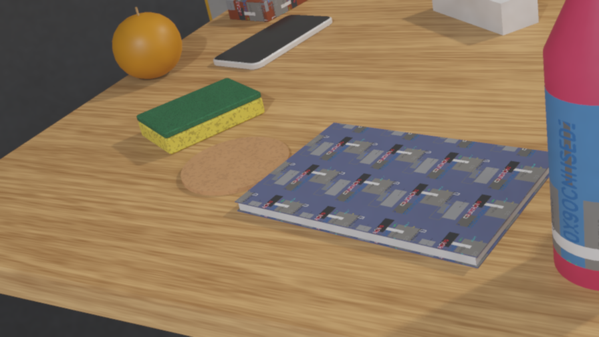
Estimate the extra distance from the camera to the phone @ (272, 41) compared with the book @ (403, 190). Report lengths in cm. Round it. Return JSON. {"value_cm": 37}
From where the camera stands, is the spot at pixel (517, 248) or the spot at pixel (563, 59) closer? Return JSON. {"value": "spot at pixel (563, 59)"}
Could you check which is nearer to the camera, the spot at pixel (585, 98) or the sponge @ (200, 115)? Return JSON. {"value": "spot at pixel (585, 98)"}
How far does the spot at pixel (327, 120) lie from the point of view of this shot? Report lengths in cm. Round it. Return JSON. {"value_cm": 77}
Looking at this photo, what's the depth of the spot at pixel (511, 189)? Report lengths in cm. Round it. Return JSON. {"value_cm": 58}
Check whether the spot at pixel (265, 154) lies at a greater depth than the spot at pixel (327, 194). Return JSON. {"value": true}
